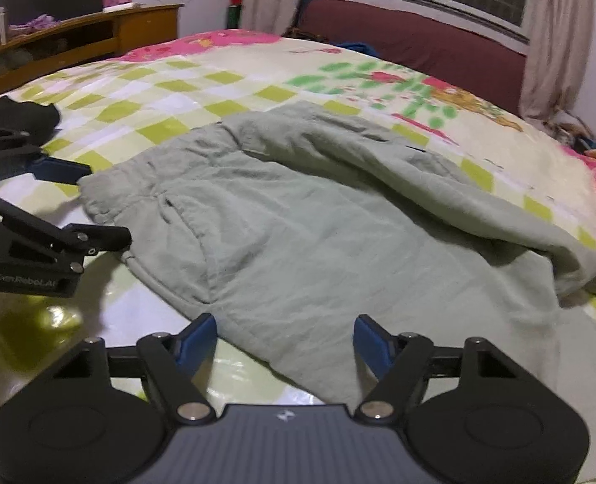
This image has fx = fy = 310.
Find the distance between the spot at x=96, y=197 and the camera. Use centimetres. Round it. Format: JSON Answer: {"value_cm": 20}
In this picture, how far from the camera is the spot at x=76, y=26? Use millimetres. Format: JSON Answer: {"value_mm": 824}
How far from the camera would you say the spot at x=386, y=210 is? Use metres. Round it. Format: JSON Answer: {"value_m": 0.27}
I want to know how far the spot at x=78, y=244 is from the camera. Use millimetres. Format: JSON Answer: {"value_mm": 140}
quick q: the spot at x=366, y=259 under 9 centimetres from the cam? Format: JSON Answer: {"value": false}
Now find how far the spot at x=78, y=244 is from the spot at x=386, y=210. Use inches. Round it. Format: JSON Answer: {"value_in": 9}
